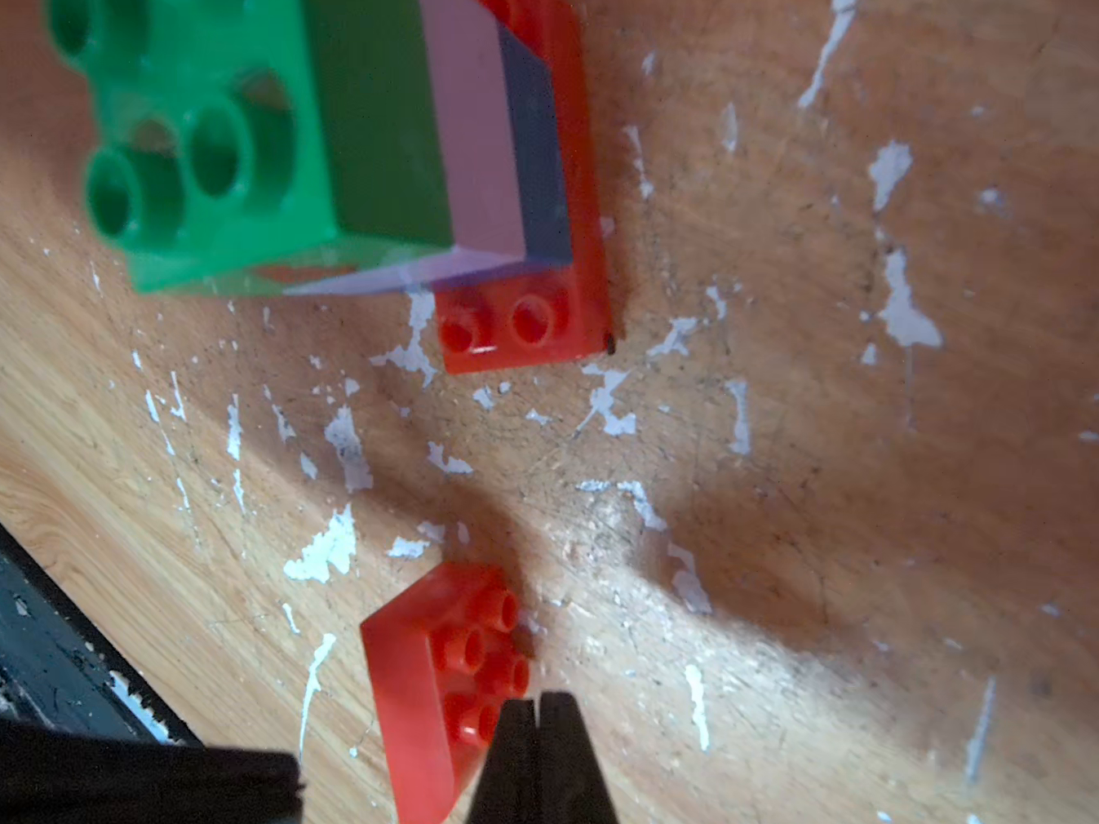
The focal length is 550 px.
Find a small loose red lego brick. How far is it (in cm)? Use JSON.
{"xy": [426, 700], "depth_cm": 11.7}
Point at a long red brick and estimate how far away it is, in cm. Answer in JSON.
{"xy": [536, 326], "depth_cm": 10.3}
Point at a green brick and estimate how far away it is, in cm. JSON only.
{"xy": [214, 106], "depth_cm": 4.7}
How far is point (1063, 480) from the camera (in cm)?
9.0
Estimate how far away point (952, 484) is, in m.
0.096
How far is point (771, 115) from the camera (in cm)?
9.9
